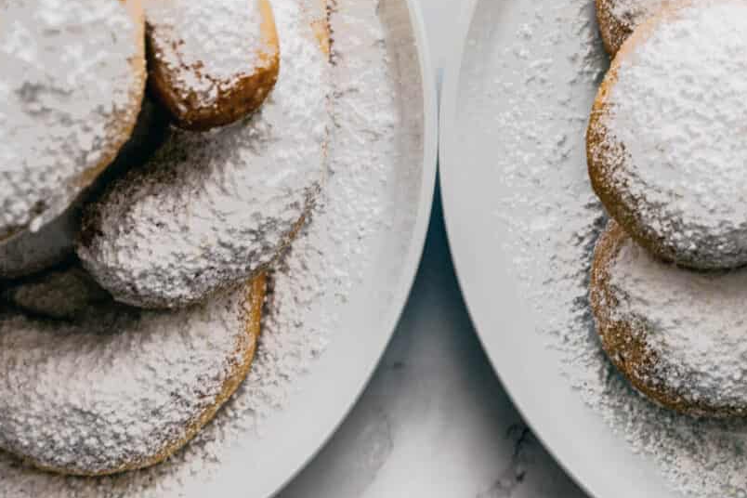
How far does the powdered sugar cookie at (217, 190) lie from the point of view of this shot? Write numbers in words.
three hundred forty-one millimetres
